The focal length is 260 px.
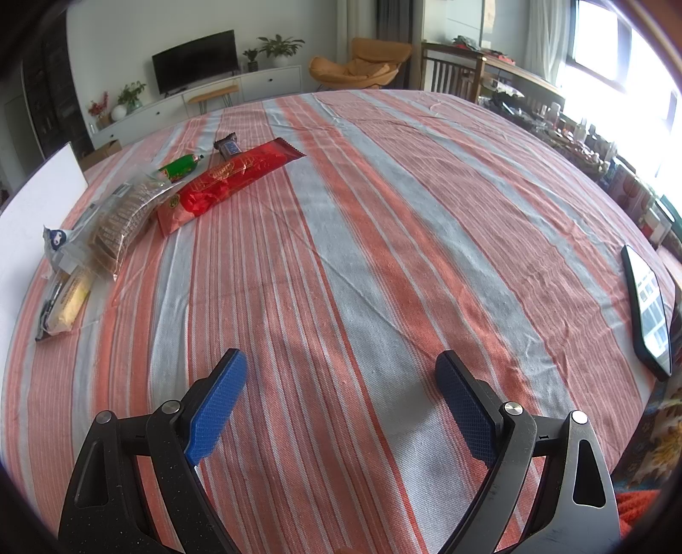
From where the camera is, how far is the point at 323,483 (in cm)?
7.9

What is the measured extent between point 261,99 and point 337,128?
2.522 m

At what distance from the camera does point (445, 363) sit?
97mm

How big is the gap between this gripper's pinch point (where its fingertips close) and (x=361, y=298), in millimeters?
31

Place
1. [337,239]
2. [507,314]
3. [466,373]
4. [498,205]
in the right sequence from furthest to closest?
[498,205]
[337,239]
[507,314]
[466,373]

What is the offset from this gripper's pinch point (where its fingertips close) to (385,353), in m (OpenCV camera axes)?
(0.021, -0.005, -0.016)

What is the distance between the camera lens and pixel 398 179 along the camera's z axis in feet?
0.670

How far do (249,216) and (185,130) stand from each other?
397 millimetres

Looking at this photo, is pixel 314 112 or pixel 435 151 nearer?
pixel 435 151

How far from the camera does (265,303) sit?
0.132m

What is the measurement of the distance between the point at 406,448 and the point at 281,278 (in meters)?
0.105

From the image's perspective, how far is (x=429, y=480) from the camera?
7.7 centimetres

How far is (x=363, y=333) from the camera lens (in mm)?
120

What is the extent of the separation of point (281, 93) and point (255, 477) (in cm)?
285.2

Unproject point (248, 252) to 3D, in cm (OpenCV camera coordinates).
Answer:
(-5.5, -1.9, 15.5)

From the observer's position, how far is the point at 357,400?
0.330 ft

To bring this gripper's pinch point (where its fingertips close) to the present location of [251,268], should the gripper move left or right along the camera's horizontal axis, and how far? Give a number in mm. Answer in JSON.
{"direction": "left", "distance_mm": 51}

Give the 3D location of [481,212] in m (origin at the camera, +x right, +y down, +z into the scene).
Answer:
(0.113, -0.055, 0.178)

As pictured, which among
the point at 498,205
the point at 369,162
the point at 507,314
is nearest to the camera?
the point at 507,314

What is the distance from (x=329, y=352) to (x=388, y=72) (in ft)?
6.826

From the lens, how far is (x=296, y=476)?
0.265 ft

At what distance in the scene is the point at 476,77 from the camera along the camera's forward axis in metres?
1.208

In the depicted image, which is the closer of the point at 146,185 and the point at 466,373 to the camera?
the point at 466,373

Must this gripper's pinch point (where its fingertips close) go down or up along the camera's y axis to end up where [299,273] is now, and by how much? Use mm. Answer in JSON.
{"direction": "up", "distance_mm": 41}

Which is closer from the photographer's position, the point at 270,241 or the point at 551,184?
the point at 270,241

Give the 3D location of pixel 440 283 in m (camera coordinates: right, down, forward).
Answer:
(0.057, 0.000, 0.137)

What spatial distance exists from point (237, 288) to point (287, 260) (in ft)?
0.109
